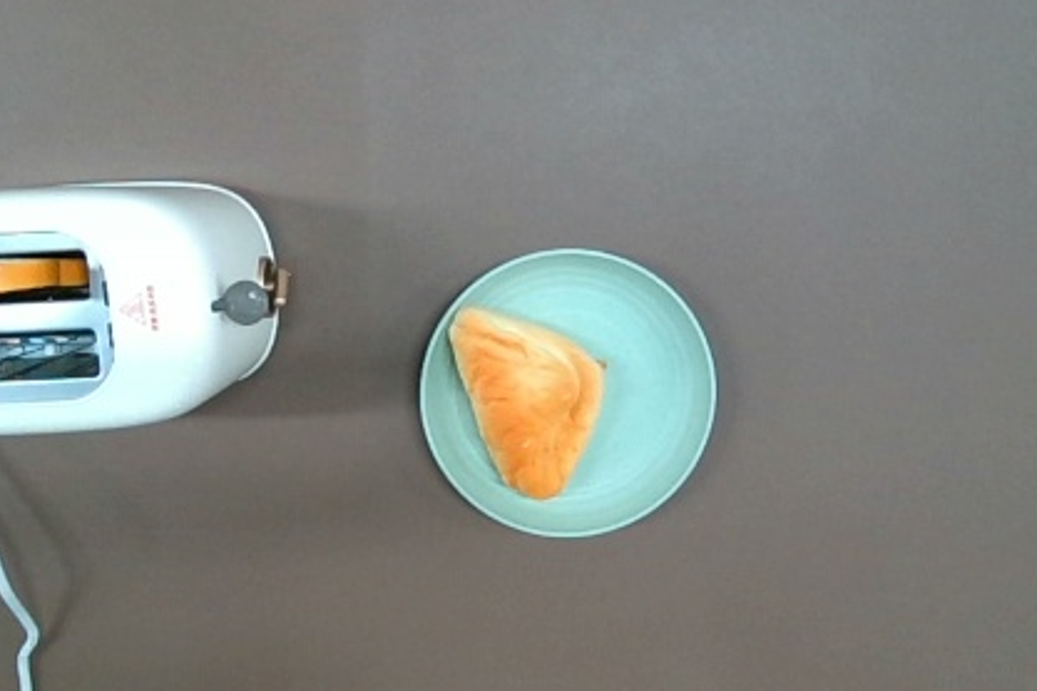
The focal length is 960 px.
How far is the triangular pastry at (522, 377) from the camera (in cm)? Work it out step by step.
True size ≈ 9.3 cm
Edges: (490, 459), (541, 330)
Size in pixels = √((541 - 490)² + (459 - 330)²) = 139 px
Depth = focal length · true size / size in pixels = 960 · 9.3 / 139 = 64.2 cm
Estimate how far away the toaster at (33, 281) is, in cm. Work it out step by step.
True size ≈ 12.8 cm
Edges: (27, 190), (44, 431)
Size in pixels = √((44 - 27)² + (431 - 190)²) = 242 px
Depth = focal length · true size / size in pixels = 960 · 12.8 / 242 = 50.8 cm
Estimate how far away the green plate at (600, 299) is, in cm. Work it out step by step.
True size ≈ 19.8 cm
Edges: (421, 392), (714, 392)
Size in pixels = 714 - 421 = 293 px
Depth = focal length · true size / size in pixels = 960 · 19.8 / 293 = 64.9 cm
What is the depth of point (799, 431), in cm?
67.0
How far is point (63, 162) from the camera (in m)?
0.643
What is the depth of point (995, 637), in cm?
69.7
